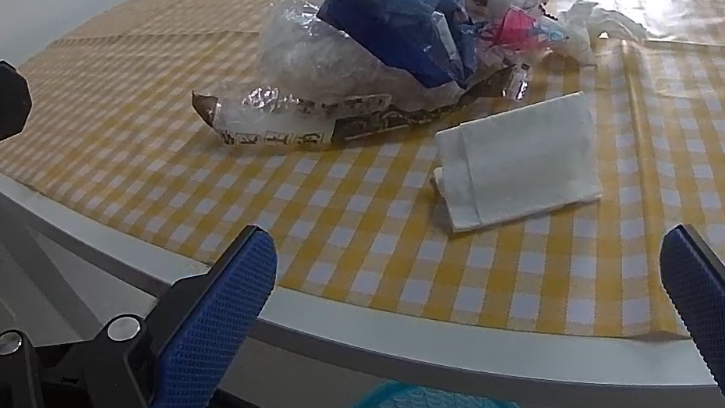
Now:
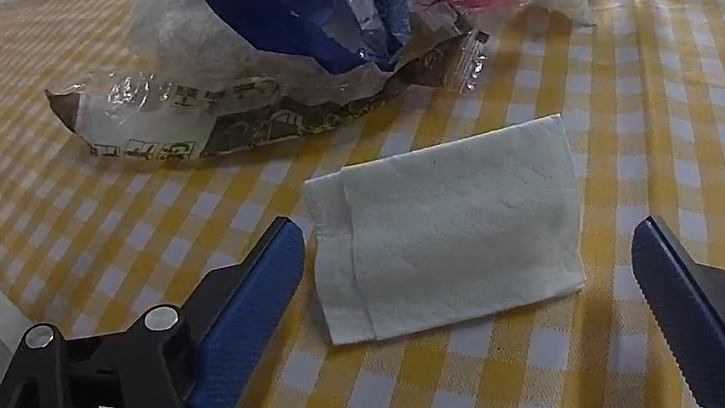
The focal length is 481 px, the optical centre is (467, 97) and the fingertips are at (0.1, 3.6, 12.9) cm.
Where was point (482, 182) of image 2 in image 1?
[542, 129]
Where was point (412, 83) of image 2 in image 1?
[479, 97]
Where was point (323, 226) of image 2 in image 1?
[446, 161]
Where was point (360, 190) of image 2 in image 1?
[472, 136]
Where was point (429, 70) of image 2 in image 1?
[492, 86]
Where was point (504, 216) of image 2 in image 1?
[556, 146]
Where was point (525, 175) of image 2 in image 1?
[566, 124]
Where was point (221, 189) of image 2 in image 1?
[350, 161]
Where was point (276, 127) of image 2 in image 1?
[391, 120]
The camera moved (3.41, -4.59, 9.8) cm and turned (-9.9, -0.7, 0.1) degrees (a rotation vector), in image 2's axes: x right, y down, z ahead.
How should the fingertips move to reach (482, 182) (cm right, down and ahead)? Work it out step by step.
In image 1: (542, 129)
Lens distortion: small
Without the rotation = (542, 129) rotated by (9.9, 0.7, -0.1) degrees = (548, 45)
Parallax in y = 45 − 182 = -137 px
Pixels from centre = 45 − 97 = -52 px
Depth = (focal length × move down − pixels from centre × move ahead) / parallax = (481 × (-4.59) − (-52) × 9.8) / (-137) = (-2207.79 − (-509.6)) / (-137) = -1698.19 / (-137) = 12.4 cm
Right of the camera = (x − centre x) × depth / focal length = (482 − 467) × 12.4 / 481 = 0.4 cm
Down from the camera = (y − centre y) × depth / focal length = (182 − 97) × 12.4 / 481 = 2.2 cm
Offset = (right, down, depth) − fingertips = (0.4, 2.2, 12.4) − (0.1, 3.6, 12.9) = (0.3, -1.4, -0.5) cm
Between the fingers? maybe
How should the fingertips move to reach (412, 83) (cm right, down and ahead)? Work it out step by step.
In image 1: (479, 97)
Lens distortion: small
Without the rotation = (479, 97) rotated by (9.9, 0.7, -0.1) degrees = (485, 13)
Parallax in x = 485 − 412 = 73 px
Pixels from centre = 485 − 467 = 18 px
Depth = (focal length × move right − pixels from centre × move ahead) / parallax = (481 × 3.41 − 18 × 9.8) / 73 = (1640.21 − 176.4) / 73 = 1463.81 / 73 = 20.1 cm
Right of the camera = (x − centre x) × depth / focal length = (412 − 467) × 20.1 / 481 = -2.3 cm
Down from the camera = (y − centre y) × depth / focal length = (83 − 97) × 20.1 / 481 = -0.6 cm
Offset = (right, down, depth) − fingertips = (-2.3, -0.6, 20.1) − (0.1, 3.6, 12.9) = (-2.4, -4.2, 7.2) cm
Between the fingers? no
